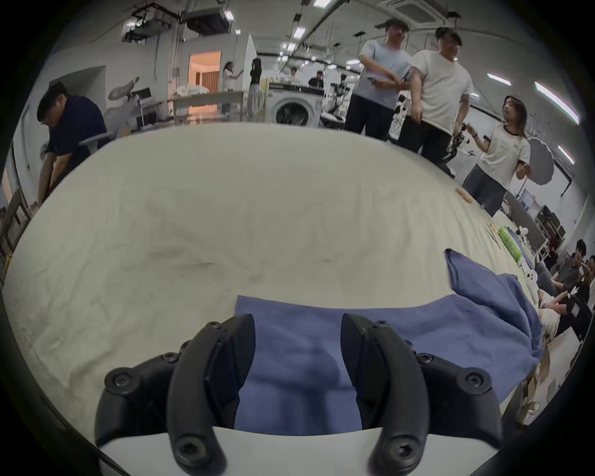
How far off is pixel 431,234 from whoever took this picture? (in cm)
The range from the camera to pixel 431,234 is 27.3 centimetres.

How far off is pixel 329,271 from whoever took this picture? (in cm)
The range from the camera to pixel 329,271 is 18.4 centimetres.

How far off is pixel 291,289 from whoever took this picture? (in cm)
The range from the camera to pixel 291,289 is 16.3 centimetres.

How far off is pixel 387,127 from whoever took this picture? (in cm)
The range from the camera to pixel 387,127 is 116.4 centimetres.

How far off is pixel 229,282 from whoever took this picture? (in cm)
The range from the camera to pixel 229,282 is 15.6 centimetres.

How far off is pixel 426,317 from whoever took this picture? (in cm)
The range from the camera to pixel 426,317 is 15.1 centimetres.

